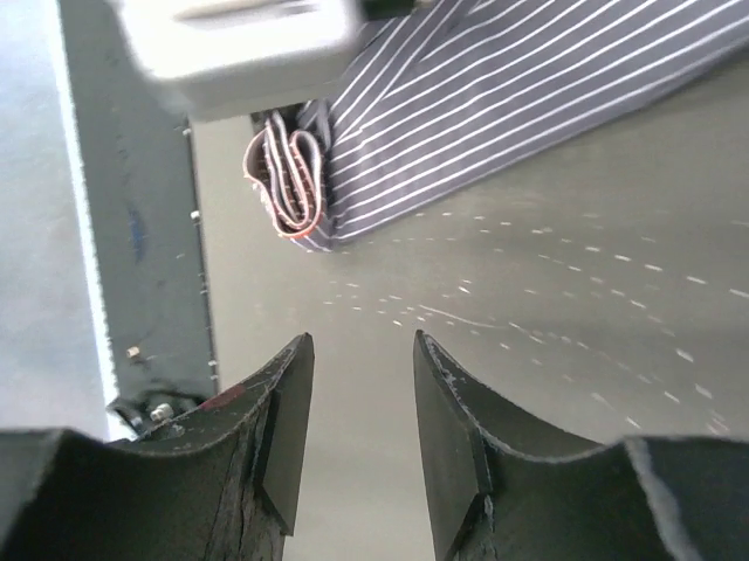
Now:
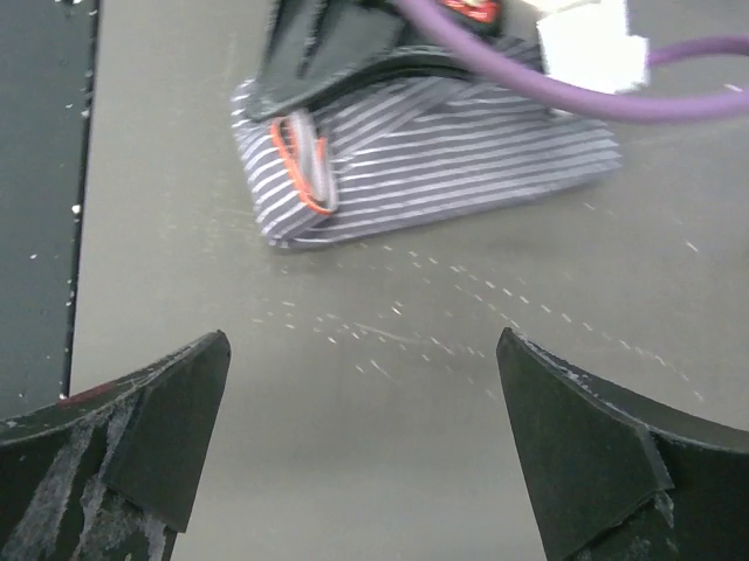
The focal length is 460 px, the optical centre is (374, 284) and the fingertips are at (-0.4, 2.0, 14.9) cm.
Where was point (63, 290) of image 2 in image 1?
[197, 283]
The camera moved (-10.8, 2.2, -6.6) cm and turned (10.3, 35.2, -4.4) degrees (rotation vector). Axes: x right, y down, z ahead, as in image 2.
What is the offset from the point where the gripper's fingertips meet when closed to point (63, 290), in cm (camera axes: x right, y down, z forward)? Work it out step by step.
Match in image 1: (197, 283)
Lens distortion: small
With the camera's turn undone = (197, 283) rotated by (-10.3, -35.2, 4.4) degrees = (-328, 358)
Shift in x = -328 - 63 = -391 px
Pixels from centre = -328 - 374 = -702 px
Depth = (focal length · move right - pixels from centre · move ahead) / shift = (460 · (-10.8) - (-702) · (-6.6)) / (-391) = (-4968 - 4633.2) / (-391) = -9601.2 / (-391) = 24.6 cm
Right of the camera ≈ -16.8 cm
Down from the camera ≈ 0.3 cm
From the fingertips = (right, down, depth) - fingertips = (-16.8, 0.3, 24.6) - (-0.4, 2.0, 14.9) = (-16.4, -1.7, 9.7) cm
Would closing now pinch that exact spot? no
